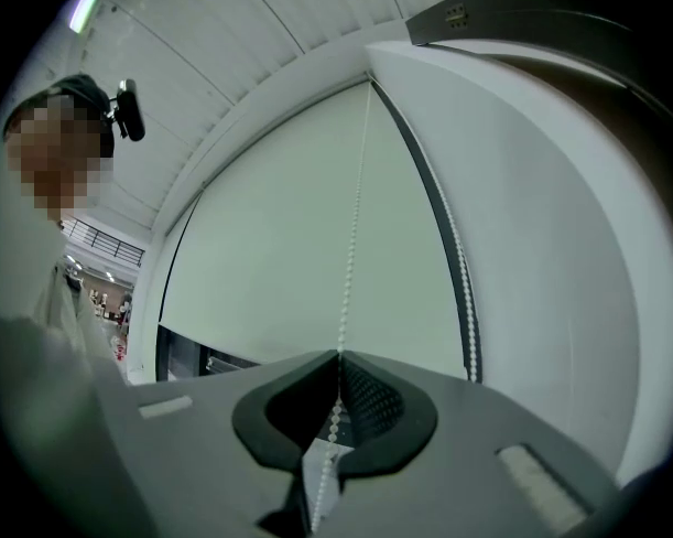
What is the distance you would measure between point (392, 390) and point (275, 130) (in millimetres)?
1386

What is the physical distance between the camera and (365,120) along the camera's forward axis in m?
0.500

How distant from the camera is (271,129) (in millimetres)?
953

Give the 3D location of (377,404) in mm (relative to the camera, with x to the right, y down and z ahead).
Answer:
(19, 64, 64)

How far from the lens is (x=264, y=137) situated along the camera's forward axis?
0.967 m

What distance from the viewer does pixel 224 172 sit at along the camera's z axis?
1145 millimetres

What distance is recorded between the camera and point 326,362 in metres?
0.088

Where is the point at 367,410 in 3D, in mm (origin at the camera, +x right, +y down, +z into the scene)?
(16, 75, 71)

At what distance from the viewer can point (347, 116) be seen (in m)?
0.566

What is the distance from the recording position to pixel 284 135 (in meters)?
0.791

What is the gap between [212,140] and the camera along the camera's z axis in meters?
1.060

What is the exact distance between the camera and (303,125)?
733 mm

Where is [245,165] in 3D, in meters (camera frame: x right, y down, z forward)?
(-0.591, -0.662, 0.904)
